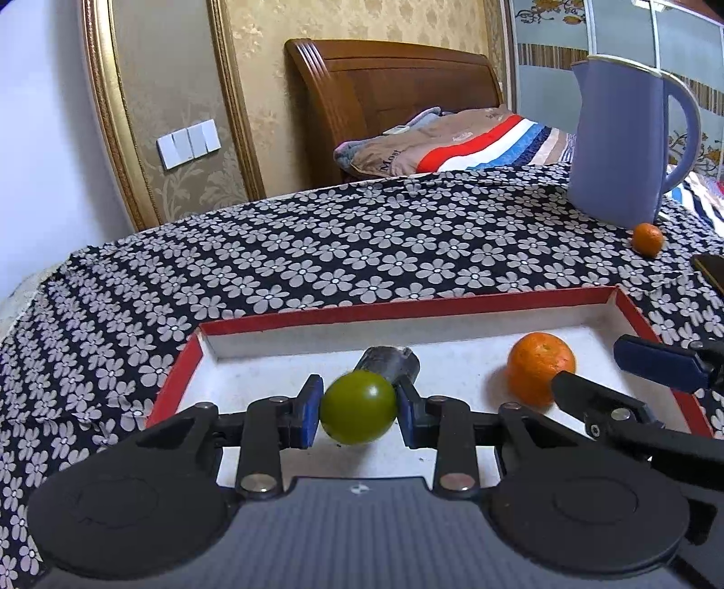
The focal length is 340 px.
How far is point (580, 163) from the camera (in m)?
0.373
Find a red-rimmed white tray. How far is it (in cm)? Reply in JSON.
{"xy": [232, 363], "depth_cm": 23.3}
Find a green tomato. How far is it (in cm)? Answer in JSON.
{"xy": [358, 407], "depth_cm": 12.9}
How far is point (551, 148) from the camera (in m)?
1.402
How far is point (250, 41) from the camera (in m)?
0.787
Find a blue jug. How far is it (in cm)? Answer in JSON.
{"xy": [619, 181], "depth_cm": 32.8}
